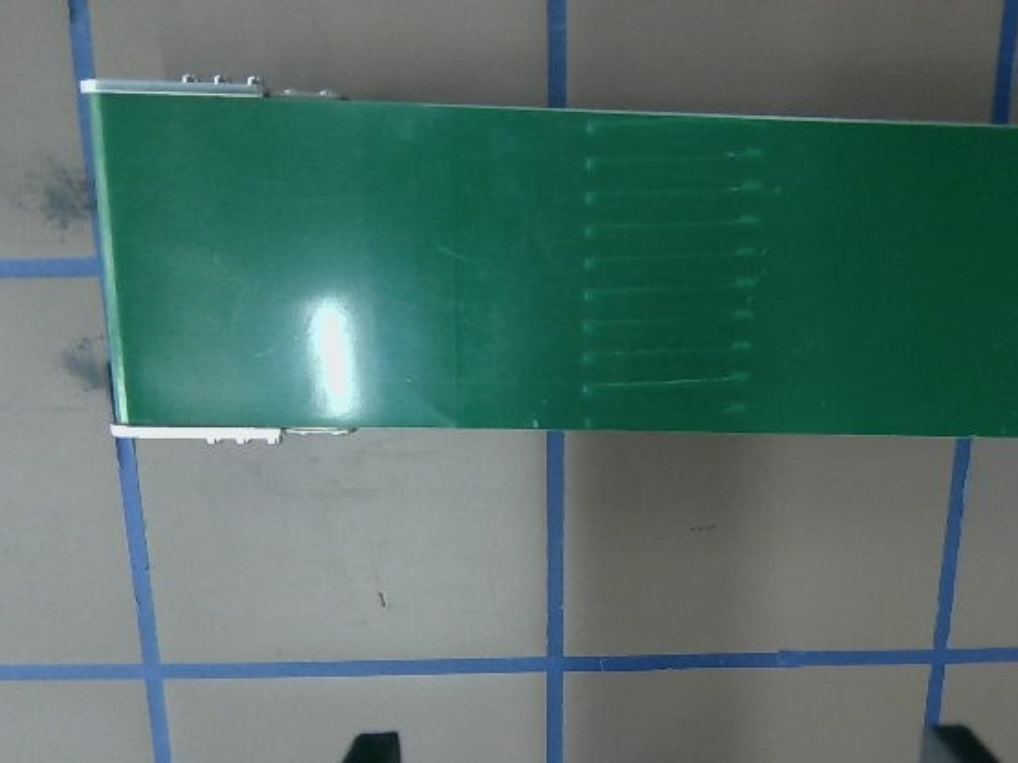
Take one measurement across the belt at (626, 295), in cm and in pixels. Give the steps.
Actual span ≈ 14.8 cm
Edge pixels: (625, 430), (629, 115)
Apparent span = √((629 − 625)² + (430 − 115)²) = 315 px
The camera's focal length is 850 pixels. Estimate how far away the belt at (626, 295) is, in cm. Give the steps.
Depth = focal length × actual span ÷ apparent span = 850 × 14.8 ÷ 315 = 39.9 cm
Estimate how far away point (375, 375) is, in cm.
40.9
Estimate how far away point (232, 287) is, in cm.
39.7
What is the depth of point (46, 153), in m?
0.442
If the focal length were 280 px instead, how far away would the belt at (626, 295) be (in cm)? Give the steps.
Depth = focal length × actual span ÷ apparent span = 280 × 14.8 ÷ 315 = 13.2 cm
